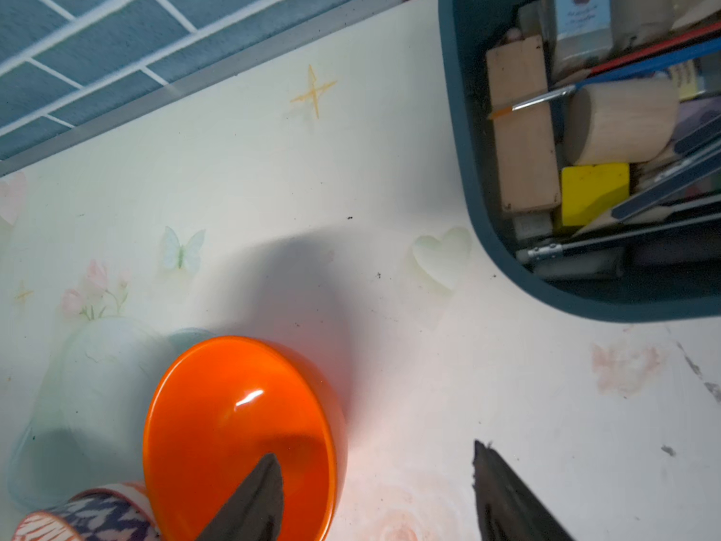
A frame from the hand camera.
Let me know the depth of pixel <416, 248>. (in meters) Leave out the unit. 0.193
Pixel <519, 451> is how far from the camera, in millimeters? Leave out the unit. 166
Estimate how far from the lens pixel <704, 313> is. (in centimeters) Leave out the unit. 9.7
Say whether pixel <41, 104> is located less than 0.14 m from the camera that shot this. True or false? False
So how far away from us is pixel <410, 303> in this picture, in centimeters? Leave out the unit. 19.1
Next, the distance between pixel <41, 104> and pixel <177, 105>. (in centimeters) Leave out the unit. 14.3
